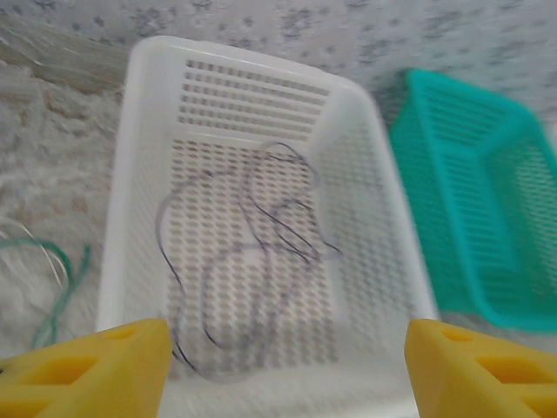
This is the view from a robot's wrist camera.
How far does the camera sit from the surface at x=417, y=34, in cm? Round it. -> It's roughly 44 centimetres from the lens.
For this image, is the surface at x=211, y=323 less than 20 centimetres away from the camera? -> No.
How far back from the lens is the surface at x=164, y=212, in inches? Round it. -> Approximately 14 inches.
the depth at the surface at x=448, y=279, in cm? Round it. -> 38 centimetres from the camera.
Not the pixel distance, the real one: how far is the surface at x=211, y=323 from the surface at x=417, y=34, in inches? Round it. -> I get 17 inches.
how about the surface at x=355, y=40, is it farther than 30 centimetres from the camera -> Yes.
